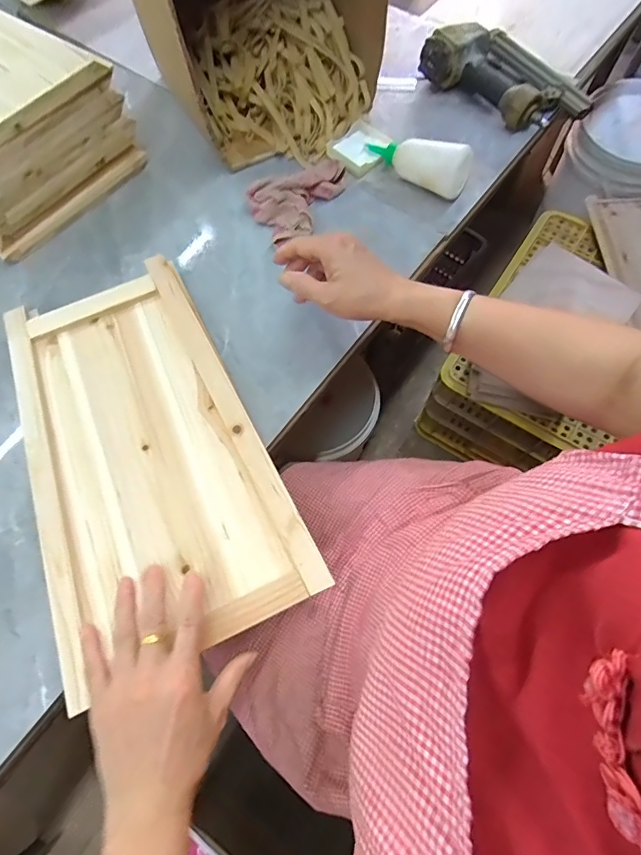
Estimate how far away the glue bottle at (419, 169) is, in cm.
63.0
